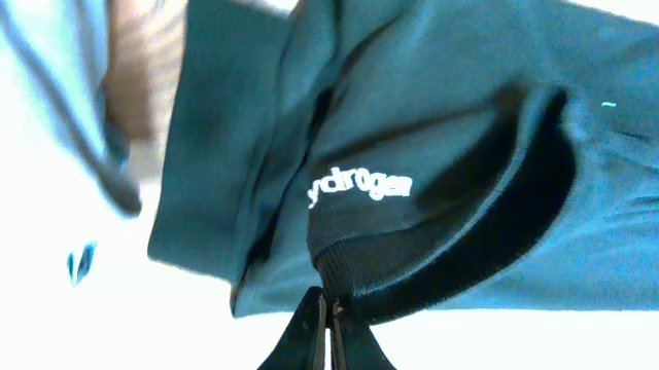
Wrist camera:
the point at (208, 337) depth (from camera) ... 0.29 m
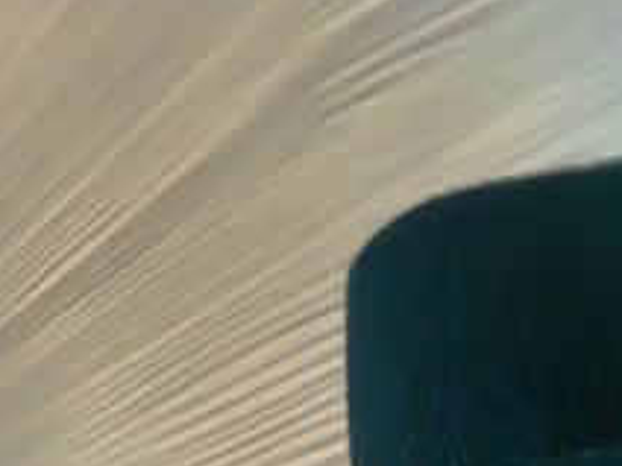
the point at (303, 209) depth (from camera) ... 0.26 m
